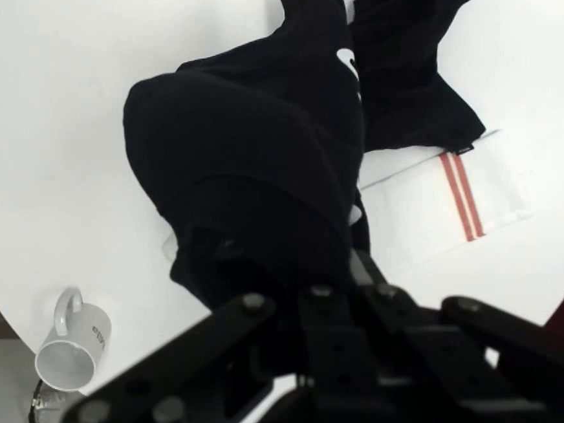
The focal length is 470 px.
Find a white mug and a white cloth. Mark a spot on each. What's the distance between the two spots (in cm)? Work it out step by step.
White mug: at (73, 347), depth: about 69.0 cm
White cloth: at (453, 198), depth: about 64.9 cm
Gap across the image: about 57.5 cm
Depth gap = 69.0 - 64.9 = 4.1 cm
Distance = sqrt(gap across the image^2 + depth gap^2) = sqrt(57.5^2 + 4.1^2) = 57.6 cm
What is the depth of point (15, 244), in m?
0.685
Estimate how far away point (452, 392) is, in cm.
8.6
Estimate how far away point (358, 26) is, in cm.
58.0
